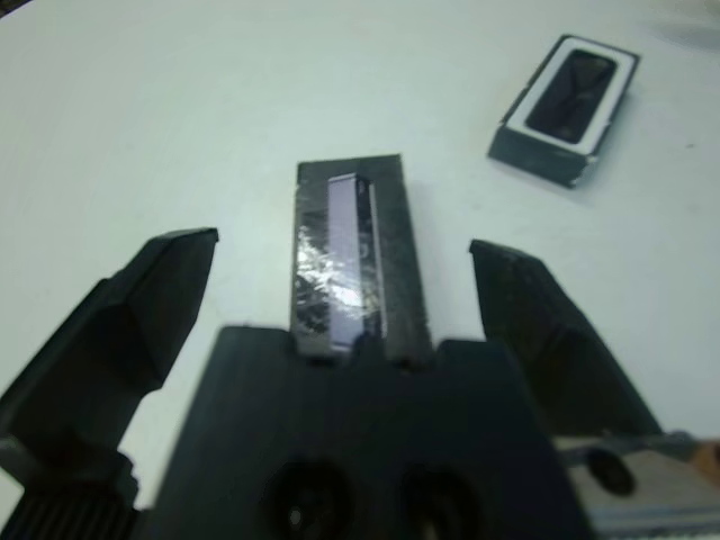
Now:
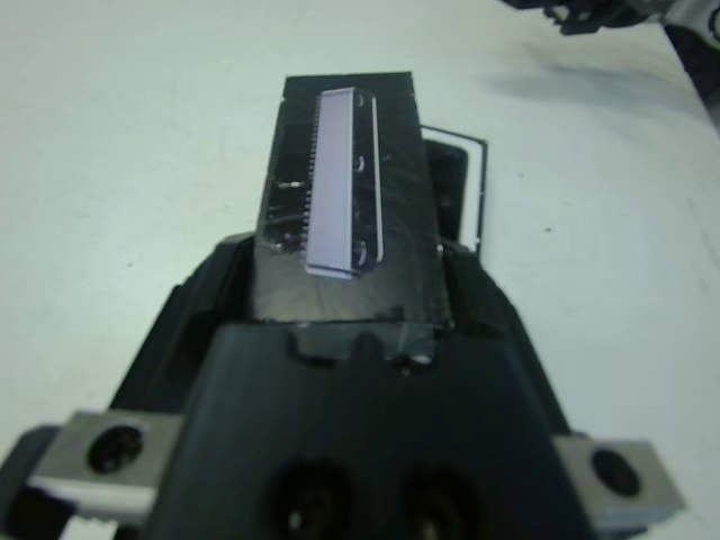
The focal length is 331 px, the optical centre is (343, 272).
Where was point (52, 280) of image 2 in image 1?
[268, 127]
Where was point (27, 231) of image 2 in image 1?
[255, 97]
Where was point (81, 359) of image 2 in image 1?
[282, 172]
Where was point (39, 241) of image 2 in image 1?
[262, 104]
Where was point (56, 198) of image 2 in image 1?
[275, 80]
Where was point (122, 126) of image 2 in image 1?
[323, 37]
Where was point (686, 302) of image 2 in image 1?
out of view
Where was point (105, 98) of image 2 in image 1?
[313, 17]
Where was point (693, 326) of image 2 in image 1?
out of view
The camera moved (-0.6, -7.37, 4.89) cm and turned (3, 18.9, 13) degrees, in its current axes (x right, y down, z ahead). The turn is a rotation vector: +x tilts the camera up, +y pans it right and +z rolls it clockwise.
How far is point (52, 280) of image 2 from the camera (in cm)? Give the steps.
In image 1: (268, 127)
Lens distortion: small
Corrected for the turn = (268, 127) rotated by (-3, -18.9, -13) degrees = (107, 162)
Disparity in y = 162 - 280 = -118 px
Pixels from centre = 162 - 272 = -110 px
Depth = (focal length × move down - pixels from centre × move ahead) / disparity = (331 × (-7.37) - (-110) × 4.89) / (-118) = (-2439.47 - (-537.9)) / (-118) = -1901.57 / (-118) = 16.1 cm
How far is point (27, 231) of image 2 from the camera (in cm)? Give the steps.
In image 1: (255, 97)
Lens distortion: small
Corrected for the turn = (255, 97) rotated by (-3, -18.9, -13) degrees = (82, 130)
Disparity in y = 130 - 231 = -101 px
Pixels from centre = 130 - 272 = -142 px
Depth = (focal length × move down - pixels from centre × move ahead) / disparity = (331 × (-7.37) - (-142) × 4.89) / (-101) = (-2439.47 - (-694.38)) / (-101) = -1745.09 / (-101) = 17.3 cm
